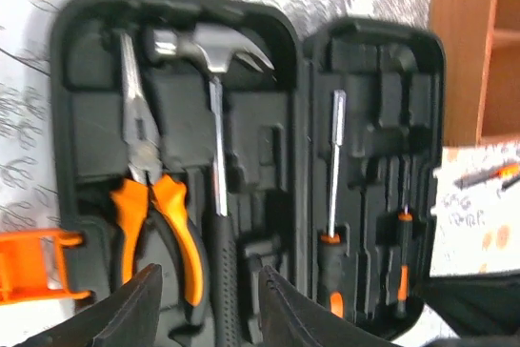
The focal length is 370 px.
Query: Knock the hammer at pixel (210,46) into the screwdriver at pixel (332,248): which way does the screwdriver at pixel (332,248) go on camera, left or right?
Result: right
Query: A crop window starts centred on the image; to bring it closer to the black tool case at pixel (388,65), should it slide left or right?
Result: right
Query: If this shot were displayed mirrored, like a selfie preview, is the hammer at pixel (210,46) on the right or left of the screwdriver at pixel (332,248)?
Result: right
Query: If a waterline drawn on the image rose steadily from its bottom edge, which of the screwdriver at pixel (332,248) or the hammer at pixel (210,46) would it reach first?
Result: the screwdriver
